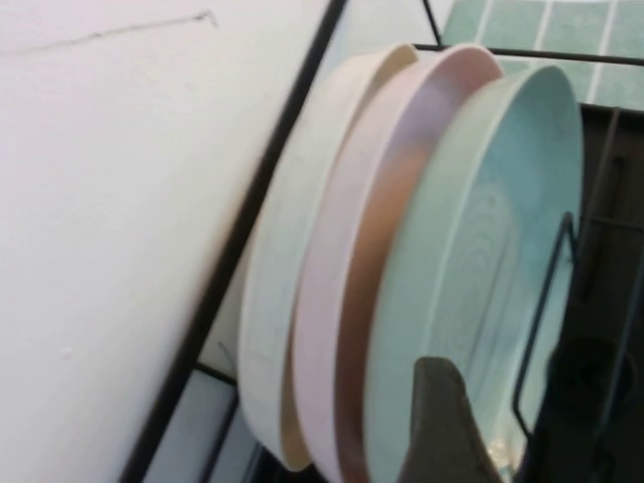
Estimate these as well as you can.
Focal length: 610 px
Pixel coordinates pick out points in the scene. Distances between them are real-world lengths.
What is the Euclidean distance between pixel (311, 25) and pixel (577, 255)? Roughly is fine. 179 mm.
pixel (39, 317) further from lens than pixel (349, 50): Nope.
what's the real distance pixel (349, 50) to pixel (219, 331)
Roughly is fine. 166 mm.
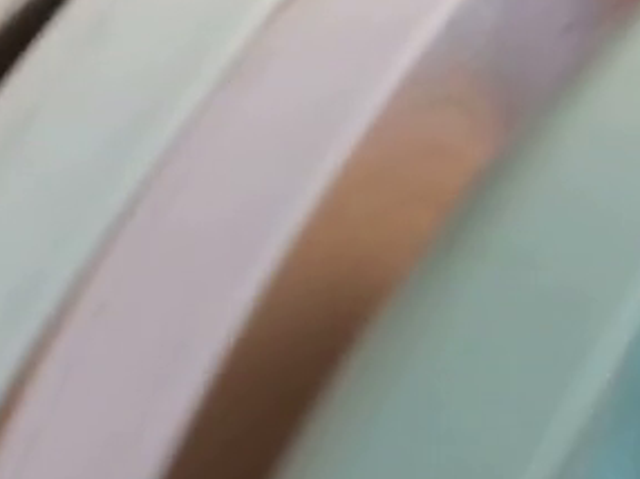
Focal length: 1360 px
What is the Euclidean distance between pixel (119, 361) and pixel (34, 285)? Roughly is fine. 13 mm.
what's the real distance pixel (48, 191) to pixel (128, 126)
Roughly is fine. 10 mm.
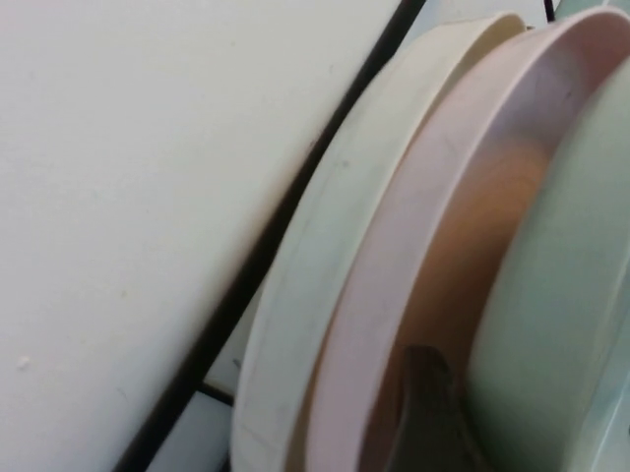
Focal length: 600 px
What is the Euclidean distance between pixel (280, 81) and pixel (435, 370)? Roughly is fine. 132 mm.
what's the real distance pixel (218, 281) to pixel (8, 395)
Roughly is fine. 71 mm.
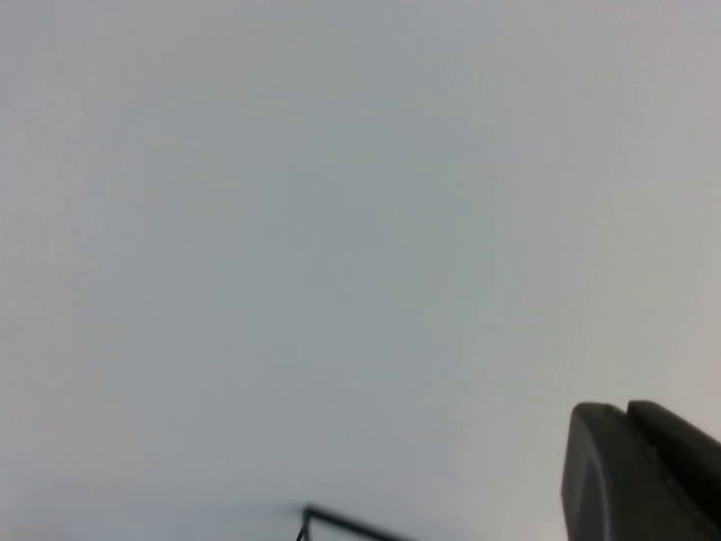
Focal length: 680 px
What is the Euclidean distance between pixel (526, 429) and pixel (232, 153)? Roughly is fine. 287 mm.
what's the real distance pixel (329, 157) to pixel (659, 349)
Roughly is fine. 262 mm.
